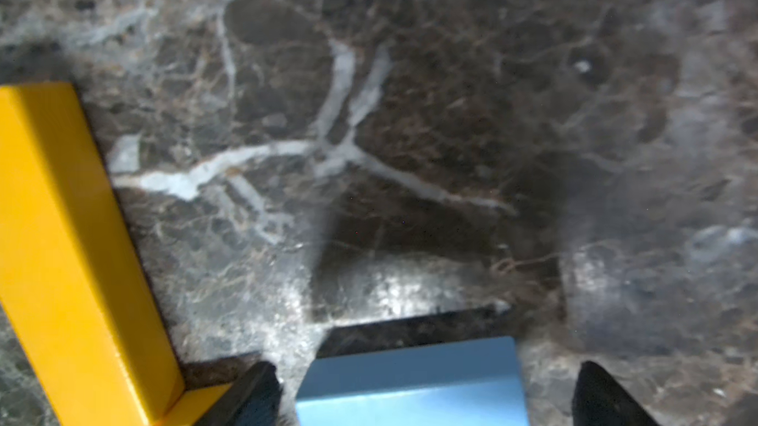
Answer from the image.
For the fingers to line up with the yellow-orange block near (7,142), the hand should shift 4 inches left.
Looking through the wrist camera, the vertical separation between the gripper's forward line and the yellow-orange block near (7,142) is 2 inches up.
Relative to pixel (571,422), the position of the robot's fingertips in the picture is higher.
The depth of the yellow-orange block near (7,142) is 3 inches.
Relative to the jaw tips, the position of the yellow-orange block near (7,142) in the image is higher.
